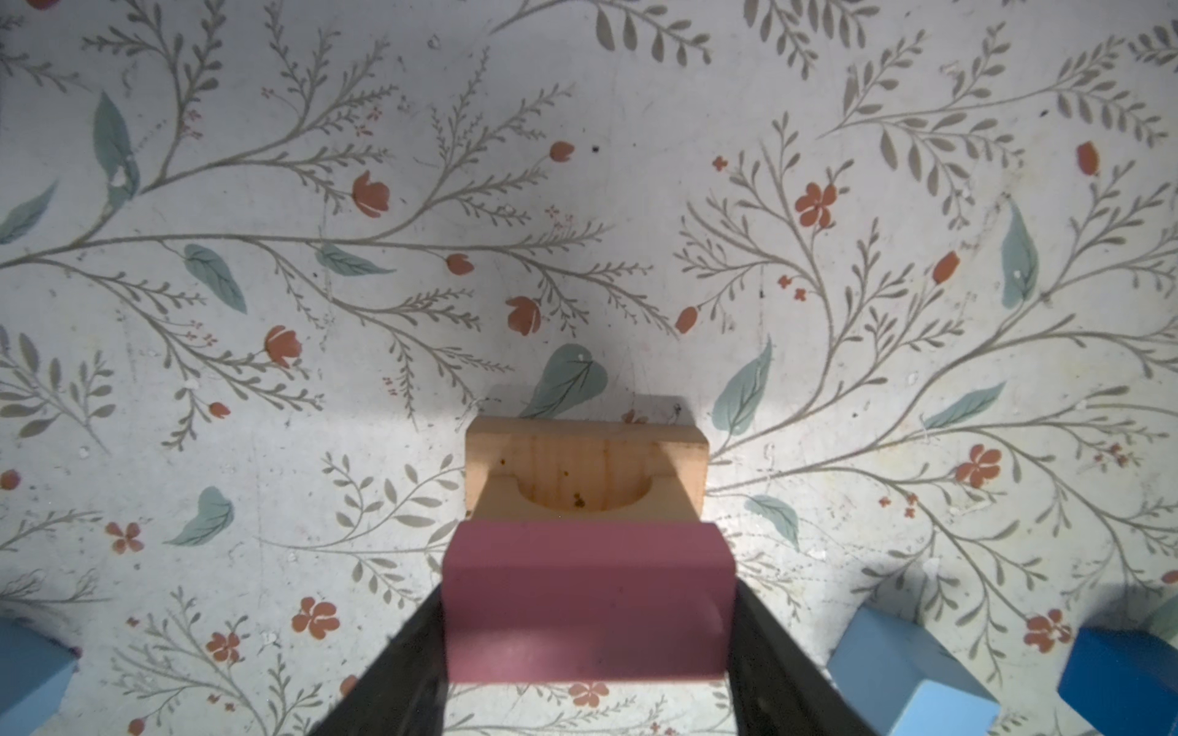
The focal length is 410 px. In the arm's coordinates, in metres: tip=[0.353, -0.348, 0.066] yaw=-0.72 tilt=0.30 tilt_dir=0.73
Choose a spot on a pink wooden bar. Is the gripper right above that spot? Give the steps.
Pink wooden bar: pixel (587, 593)
Where the gripper would land: (586, 607)
Error right in the image ≈ 0.000 m
Error up in the image ≈ 0.009 m
Image right, in the arm's axes = (cos(yaw), sin(yaw)) = (cos(-0.72), sin(-0.72)) = (0.752, -0.659)
Image up, in the arm's axes = (-sin(yaw), cos(yaw)) = (0.659, 0.752)
Move = error right × image right + error up × image up = 0.000 × (0.752, -0.659) + 0.009 × (0.659, 0.752) = (0.006, 0.007) m
Target = tip + move = (0.353, -0.348) + (0.006, 0.007) = (0.359, -0.341) m
Distance to move = √(0.006² + 0.007²) = 0.009 m
Lined up (within 0.02 m)? 0.009 < 0.02, so yes
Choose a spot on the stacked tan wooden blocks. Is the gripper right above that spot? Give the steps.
Stacked tan wooden blocks: pixel (587, 461)
Where the gripper would land: (586, 607)
Error right in the image ≈ 0.003 m
Error up in the image ≈ 0.018 m
Image right, in the arm's axes = (cos(yaw), sin(yaw)) = (cos(-0.72), sin(-0.72)) = (0.752, -0.659)
Image up, in the arm's axes = (-sin(yaw), cos(yaw)) = (0.659, 0.752)
Move = error right × image right + error up × image up = 0.003 × (0.752, -0.659) + 0.018 × (0.659, 0.752) = (0.014, 0.012) m
Target = tip + move = (0.353, -0.348) + (0.014, 0.012) = (0.367, -0.336) m
Distance to move = √(0.014² + 0.012²) = 0.018 m
Lined up (within 0.02 m)? 0.018 < 0.02, so yes
